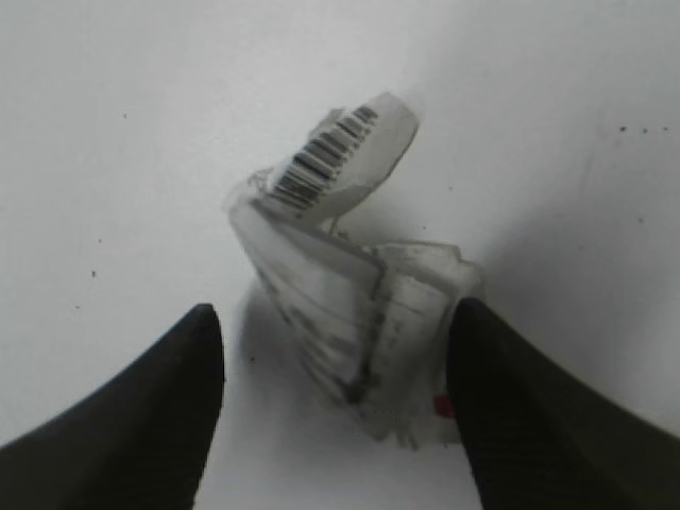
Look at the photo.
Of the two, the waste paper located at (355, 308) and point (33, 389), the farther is point (33, 389).
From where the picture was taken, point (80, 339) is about 12.5 cm away.
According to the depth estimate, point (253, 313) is 11.8 cm from the camera.
